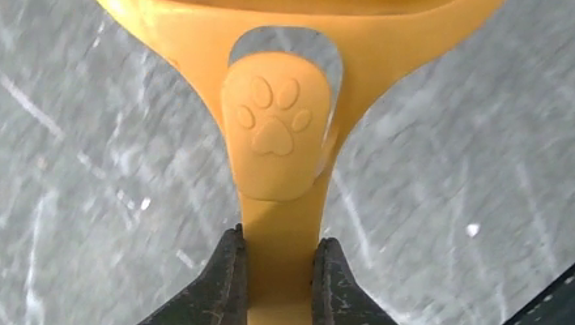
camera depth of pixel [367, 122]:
407 millimeters
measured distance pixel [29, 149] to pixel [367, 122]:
250 millimeters
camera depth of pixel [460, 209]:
410 millimeters
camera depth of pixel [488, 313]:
420 millimeters
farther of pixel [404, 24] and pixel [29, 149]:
pixel [29, 149]
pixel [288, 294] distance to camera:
137 millimeters
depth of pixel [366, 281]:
423 millimeters
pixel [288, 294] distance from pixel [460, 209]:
302 millimeters
